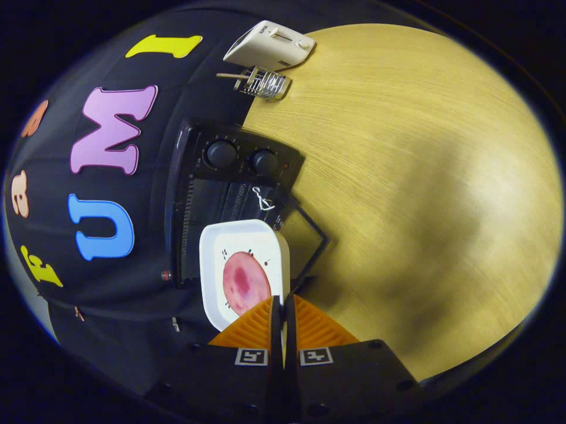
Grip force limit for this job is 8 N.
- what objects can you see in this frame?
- I can see a black toaster oven, a white container with something pink and round in it, a white toaster-like appliance, a small wire rack or basket, and colorful letters on black cloth.
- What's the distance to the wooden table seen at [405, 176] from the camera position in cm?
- Approx. 18.4 cm.
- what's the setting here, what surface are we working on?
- It's a light wood tabletop next to a black cloth backdrop with colorful letters on it.
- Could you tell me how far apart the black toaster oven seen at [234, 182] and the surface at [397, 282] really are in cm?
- Approx. 26.2 cm.
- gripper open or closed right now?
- The gripper looks closed, or nearly so, with its fingertips together at the edge of the white container.
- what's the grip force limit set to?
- The grip force limit is 8 N.
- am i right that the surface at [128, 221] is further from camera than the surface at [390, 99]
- Yes.
